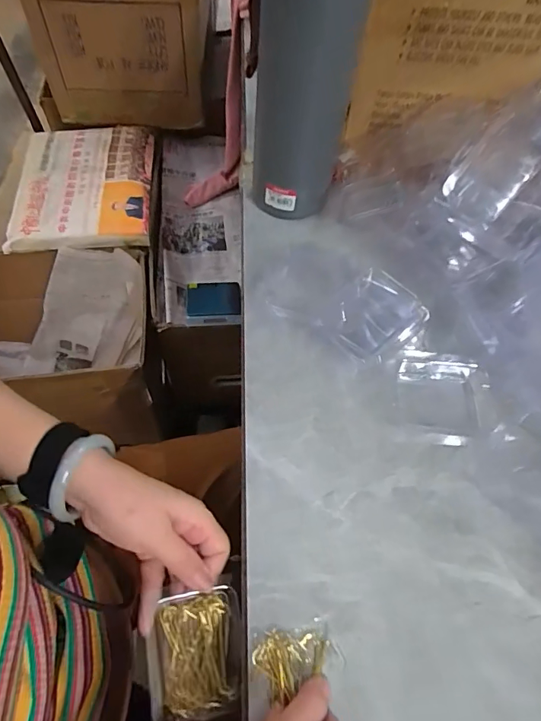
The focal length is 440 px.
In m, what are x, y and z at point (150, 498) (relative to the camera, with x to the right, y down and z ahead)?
(-0.087, 0.099, 0.301)

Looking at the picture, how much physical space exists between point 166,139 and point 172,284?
0.504 m

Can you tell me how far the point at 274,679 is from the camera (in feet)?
0.865

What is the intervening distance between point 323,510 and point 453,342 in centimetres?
20.0

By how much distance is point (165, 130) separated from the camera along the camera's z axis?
3.531 ft

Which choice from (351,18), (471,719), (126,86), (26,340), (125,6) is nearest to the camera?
(471,719)

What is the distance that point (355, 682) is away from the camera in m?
0.272

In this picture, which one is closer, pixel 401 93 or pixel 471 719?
pixel 471 719

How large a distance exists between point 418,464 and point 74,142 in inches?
39.89

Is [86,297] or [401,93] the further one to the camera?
[86,297]

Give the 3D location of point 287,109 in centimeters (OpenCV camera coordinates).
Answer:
(1.3, -23.5, 42.8)

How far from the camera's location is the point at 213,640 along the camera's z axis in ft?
1.004

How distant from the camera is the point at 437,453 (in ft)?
1.171

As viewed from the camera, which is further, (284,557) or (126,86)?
(126,86)

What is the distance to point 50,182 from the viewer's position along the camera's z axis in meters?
0.904

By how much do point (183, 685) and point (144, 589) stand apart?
69 mm

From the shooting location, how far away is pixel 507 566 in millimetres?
317

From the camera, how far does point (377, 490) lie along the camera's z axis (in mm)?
339

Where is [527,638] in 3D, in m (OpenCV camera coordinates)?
(0.170, 0.187, 0.295)

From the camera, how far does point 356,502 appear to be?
1.090ft

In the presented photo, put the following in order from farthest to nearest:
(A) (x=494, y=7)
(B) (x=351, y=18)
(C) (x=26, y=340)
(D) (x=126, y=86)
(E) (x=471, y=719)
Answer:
1. (C) (x=26, y=340)
2. (D) (x=126, y=86)
3. (A) (x=494, y=7)
4. (B) (x=351, y=18)
5. (E) (x=471, y=719)

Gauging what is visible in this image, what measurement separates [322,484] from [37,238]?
0.773 metres

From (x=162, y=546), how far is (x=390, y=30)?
0.472 m
